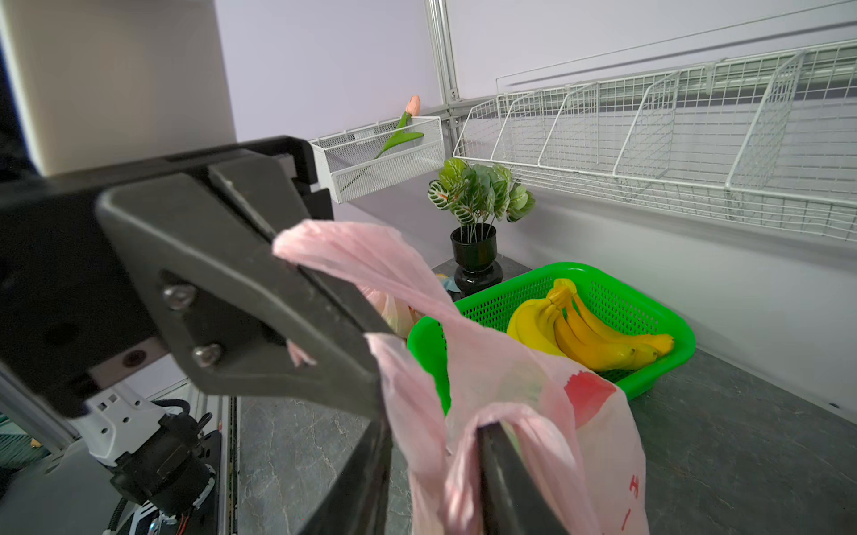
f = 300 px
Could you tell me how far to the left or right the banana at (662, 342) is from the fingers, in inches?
right 11.5 in
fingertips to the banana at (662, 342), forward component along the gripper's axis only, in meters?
0.239 m
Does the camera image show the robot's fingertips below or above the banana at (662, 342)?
below
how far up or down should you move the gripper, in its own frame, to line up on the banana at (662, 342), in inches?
down 6.8 in
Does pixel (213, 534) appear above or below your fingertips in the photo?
below
